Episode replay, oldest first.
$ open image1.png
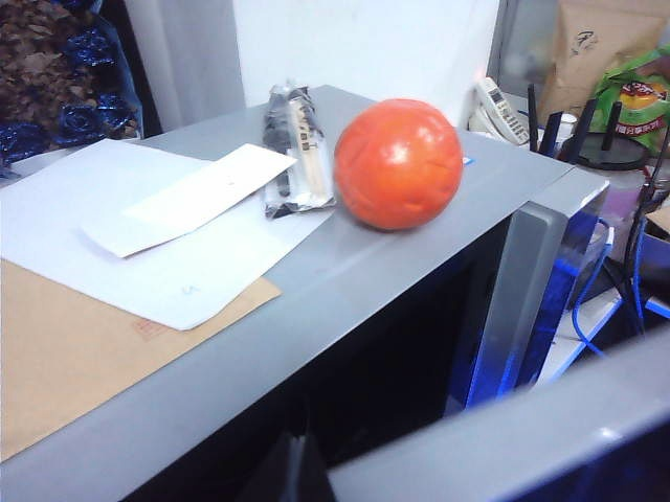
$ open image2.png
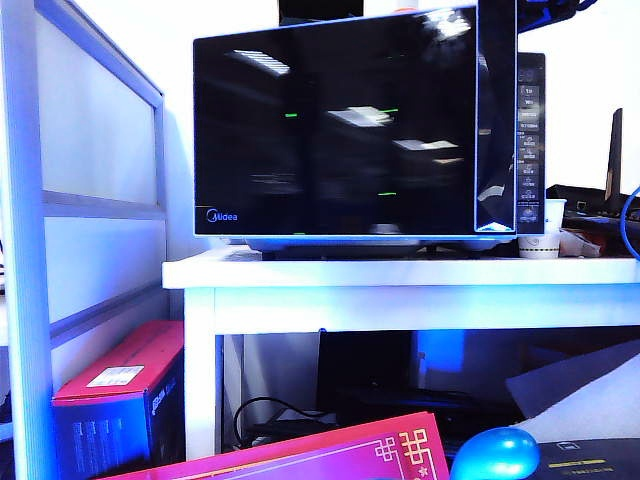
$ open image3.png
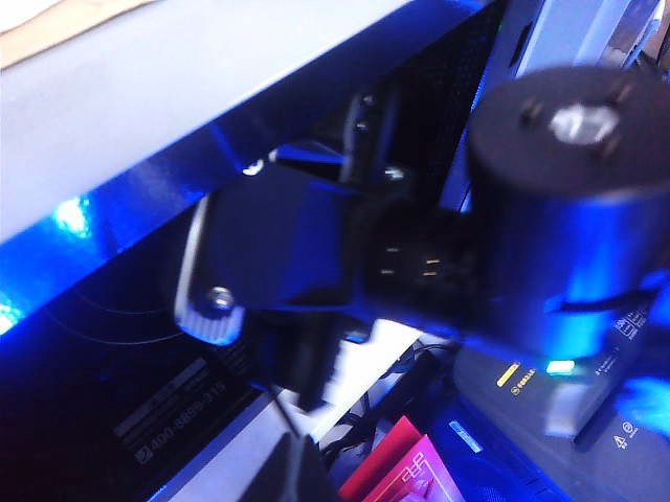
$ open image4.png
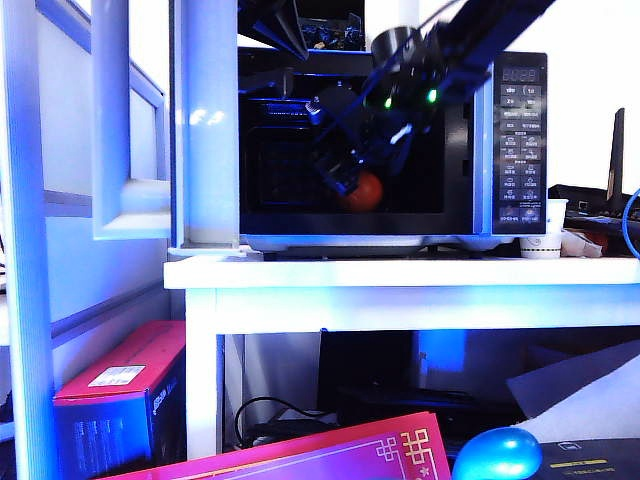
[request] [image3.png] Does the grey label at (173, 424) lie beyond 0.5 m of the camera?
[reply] no
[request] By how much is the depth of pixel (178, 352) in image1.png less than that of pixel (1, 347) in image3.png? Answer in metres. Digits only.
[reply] 0.054
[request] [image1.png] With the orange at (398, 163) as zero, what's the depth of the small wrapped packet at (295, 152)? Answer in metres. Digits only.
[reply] 0.110
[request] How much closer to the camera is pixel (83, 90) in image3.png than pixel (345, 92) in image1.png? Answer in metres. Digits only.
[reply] 0.412
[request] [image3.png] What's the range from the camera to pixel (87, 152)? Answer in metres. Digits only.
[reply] 0.093
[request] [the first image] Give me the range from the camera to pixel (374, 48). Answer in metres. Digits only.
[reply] 0.734
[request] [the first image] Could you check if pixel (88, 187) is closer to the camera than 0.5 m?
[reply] yes
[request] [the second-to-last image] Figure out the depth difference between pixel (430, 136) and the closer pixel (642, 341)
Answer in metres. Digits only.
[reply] 0.149
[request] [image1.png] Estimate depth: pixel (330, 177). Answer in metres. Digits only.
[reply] 0.338
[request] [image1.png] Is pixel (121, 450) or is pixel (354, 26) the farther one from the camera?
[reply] pixel (354, 26)
